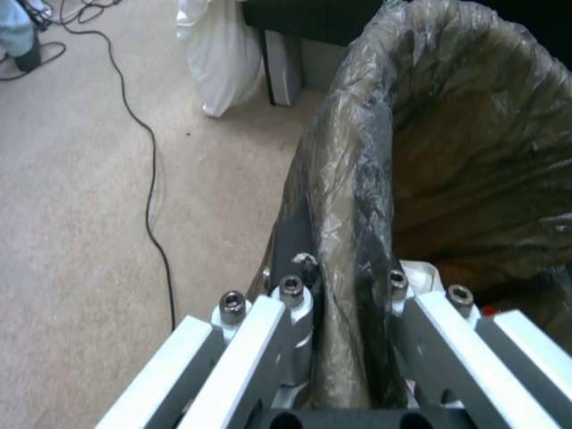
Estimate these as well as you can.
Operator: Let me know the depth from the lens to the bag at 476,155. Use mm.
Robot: 195 mm
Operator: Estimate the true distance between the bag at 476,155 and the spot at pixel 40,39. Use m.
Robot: 1.86 m
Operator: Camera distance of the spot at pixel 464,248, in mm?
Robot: 230 mm
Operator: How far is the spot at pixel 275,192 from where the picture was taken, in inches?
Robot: 27 in
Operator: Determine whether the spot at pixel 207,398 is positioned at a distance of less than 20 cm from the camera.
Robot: yes
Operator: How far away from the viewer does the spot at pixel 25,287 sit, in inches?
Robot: 25 in
